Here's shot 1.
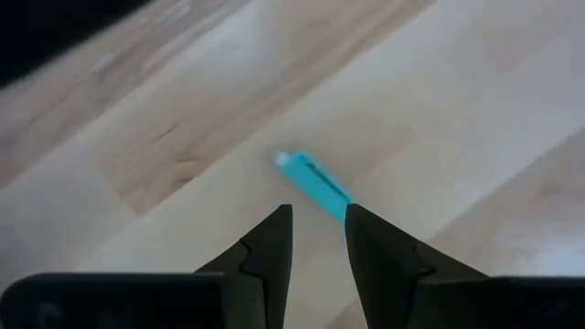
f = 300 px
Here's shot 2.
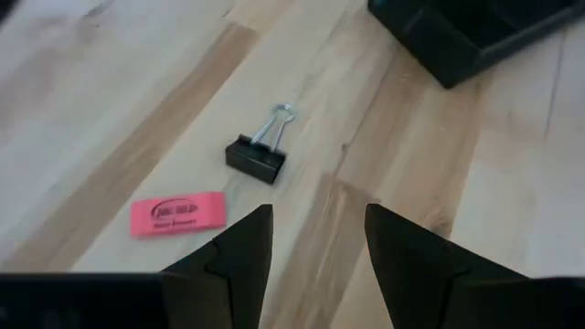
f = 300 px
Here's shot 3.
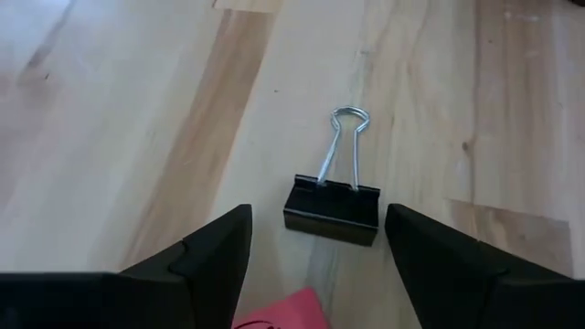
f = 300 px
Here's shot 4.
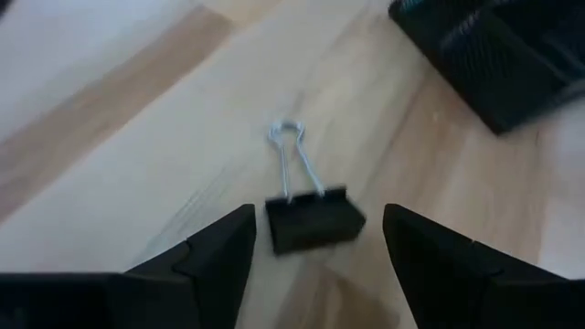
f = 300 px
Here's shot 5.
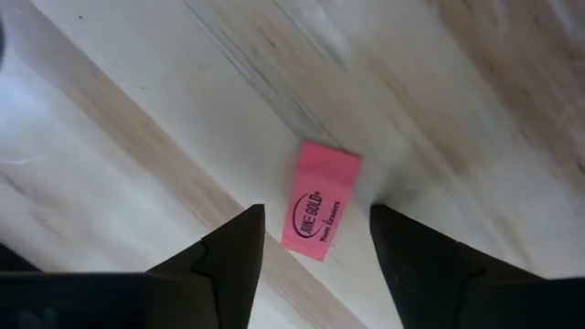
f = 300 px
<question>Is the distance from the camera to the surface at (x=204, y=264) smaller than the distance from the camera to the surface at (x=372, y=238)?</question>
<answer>yes</answer>
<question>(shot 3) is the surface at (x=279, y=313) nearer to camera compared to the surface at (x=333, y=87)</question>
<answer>yes</answer>
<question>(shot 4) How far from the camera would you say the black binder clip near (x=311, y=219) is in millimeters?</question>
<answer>111</answer>
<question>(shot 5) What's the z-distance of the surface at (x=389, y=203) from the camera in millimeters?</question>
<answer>104</answer>
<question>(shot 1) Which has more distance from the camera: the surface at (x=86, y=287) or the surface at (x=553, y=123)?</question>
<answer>surface at (x=553, y=123)</answer>
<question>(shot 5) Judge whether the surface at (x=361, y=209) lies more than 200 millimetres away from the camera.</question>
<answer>no</answer>
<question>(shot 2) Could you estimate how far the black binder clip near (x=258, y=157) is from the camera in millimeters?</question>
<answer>175</answer>
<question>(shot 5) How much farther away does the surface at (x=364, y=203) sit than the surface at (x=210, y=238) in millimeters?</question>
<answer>29</answer>
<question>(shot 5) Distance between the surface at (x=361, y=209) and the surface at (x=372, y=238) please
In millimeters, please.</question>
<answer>13</answer>
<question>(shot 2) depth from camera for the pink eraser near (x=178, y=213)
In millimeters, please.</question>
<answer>162</answer>
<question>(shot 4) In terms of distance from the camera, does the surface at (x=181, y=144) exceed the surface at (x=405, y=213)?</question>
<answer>yes</answer>
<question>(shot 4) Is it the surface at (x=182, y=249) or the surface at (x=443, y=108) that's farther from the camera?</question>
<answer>surface at (x=443, y=108)</answer>
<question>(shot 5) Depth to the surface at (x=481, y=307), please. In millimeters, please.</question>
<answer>54</answer>
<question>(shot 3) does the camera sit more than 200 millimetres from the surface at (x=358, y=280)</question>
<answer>no</answer>
